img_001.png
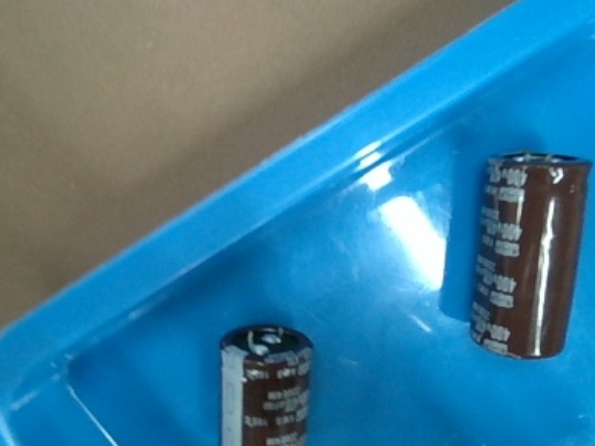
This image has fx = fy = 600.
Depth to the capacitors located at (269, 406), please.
17.9 centimeters
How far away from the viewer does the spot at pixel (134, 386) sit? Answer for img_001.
20.3 centimeters
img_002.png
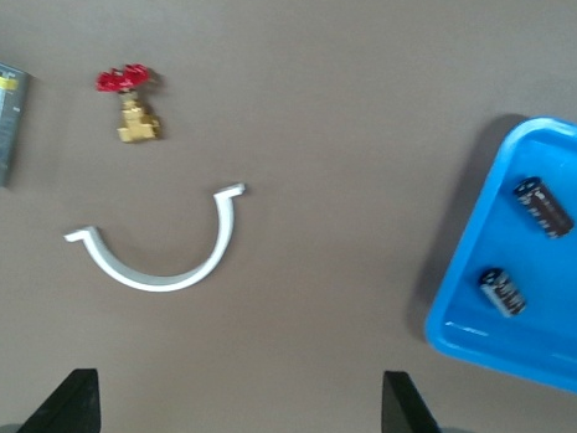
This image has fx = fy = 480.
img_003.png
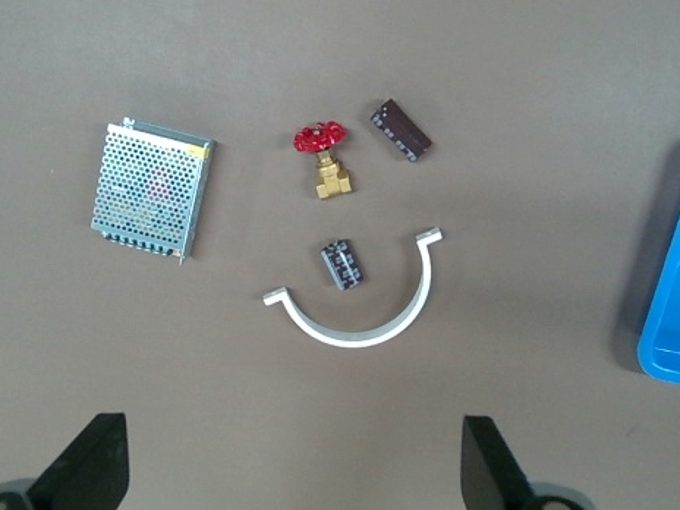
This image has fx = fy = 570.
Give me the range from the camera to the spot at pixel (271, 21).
55.7 centimeters
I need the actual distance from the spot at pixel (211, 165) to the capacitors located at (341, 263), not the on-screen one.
17.1 centimeters
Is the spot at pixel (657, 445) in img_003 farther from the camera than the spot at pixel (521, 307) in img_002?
yes
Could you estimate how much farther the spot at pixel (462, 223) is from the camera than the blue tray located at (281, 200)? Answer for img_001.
4.0 centimeters
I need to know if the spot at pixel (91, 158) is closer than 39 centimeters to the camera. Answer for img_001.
yes
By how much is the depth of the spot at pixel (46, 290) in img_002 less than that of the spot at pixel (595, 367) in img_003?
8.8 centimeters
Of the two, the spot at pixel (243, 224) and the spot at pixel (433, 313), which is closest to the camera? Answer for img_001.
the spot at pixel (243, 224)
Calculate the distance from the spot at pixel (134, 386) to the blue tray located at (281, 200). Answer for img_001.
9.2 centimeters
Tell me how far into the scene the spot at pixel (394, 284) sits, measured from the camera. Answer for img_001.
20.7 centimeters
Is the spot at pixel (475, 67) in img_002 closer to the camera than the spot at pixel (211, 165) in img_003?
yes
